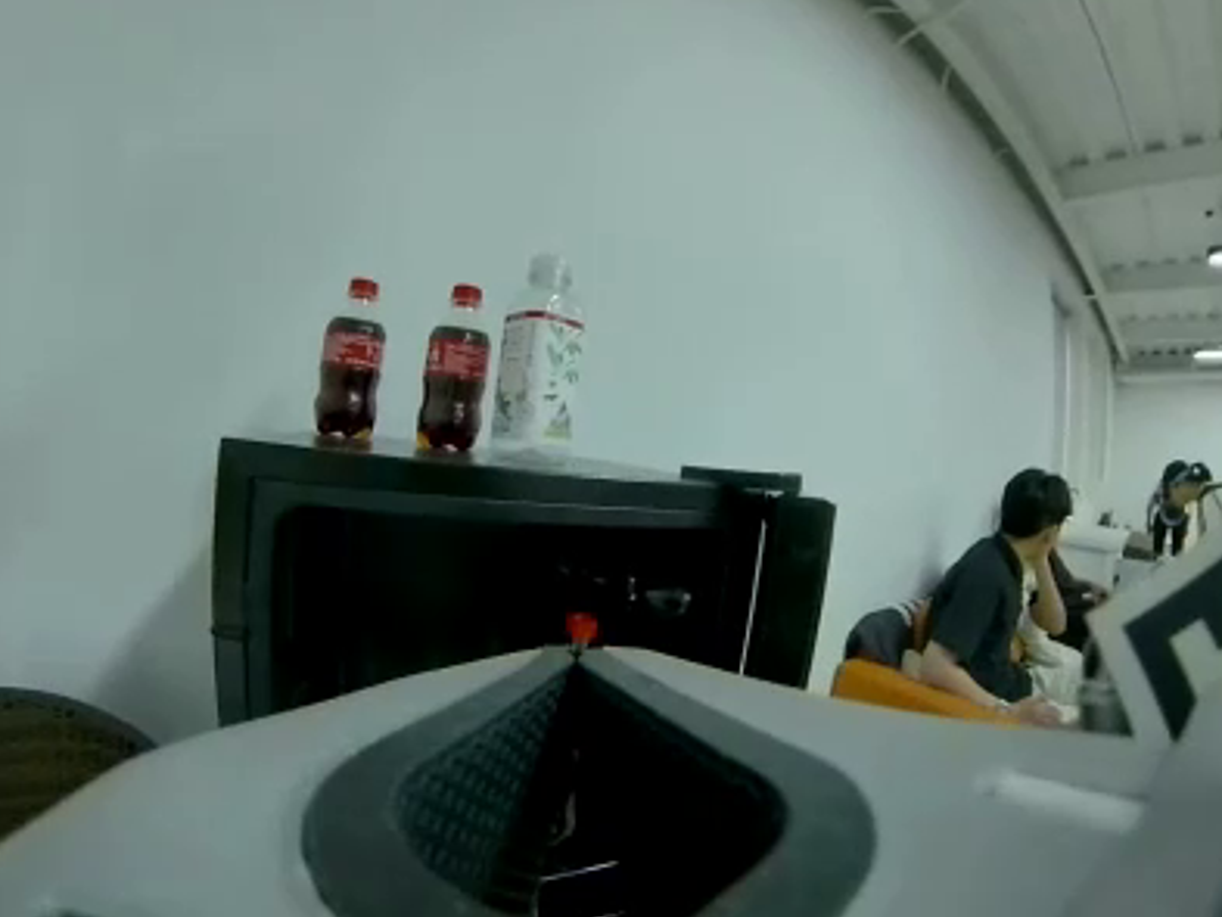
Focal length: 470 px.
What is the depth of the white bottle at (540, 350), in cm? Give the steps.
Actual size ≈ 7.2 cm
Edge pixels: (500, 346), (583, 356)
Size in pixels = √((583 - 500)² + (356 - 346)²) = 84 px
Depth = focal length · actual size / size in pixels = 470 · 7.2 / 84 = 40.3 cm
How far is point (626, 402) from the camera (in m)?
0.802
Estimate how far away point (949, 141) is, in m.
1.447
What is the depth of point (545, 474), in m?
0.293
